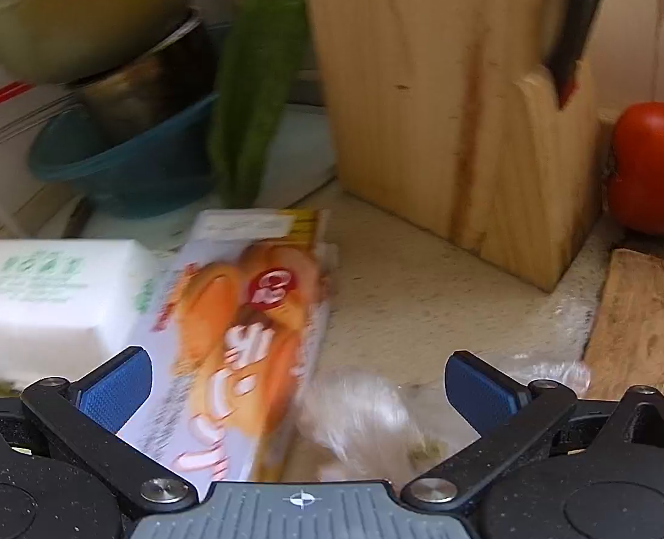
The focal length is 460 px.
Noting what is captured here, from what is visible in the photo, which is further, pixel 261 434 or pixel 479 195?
pixel 479 195

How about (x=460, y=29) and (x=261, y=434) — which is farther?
(x=261, y=434)

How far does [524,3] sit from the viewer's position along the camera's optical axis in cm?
12.2

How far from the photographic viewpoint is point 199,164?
11.57 inches

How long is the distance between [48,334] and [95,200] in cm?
13.0

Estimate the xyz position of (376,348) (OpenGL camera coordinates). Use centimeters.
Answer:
(2.3, -4.0, -23.0)

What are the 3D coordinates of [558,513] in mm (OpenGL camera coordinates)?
(31, -33, -51)

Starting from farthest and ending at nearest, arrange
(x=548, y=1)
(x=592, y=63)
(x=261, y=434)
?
(x=592, y=63) → (x=261, y=434) → (x=548, y=1)

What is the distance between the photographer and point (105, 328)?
22.3 cm

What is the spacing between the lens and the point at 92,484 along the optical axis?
5.5 cm

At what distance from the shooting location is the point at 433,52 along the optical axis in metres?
0.166

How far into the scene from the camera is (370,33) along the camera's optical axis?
181 mm

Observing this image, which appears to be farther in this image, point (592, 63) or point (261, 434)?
point (592, 63)

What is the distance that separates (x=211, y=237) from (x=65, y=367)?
118mm

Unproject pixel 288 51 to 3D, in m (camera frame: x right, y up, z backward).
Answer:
(-0.022, 0.112, -0.215)

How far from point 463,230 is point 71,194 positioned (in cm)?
35.7

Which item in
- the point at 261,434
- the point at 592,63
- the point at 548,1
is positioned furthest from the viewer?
the point at 592,63

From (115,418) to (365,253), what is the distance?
0.635 feet

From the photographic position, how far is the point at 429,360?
0.219 meters

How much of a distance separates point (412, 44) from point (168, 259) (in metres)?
0.211

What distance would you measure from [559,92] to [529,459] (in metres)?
0.146

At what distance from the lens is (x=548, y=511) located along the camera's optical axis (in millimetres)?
52

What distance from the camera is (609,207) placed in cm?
21.9
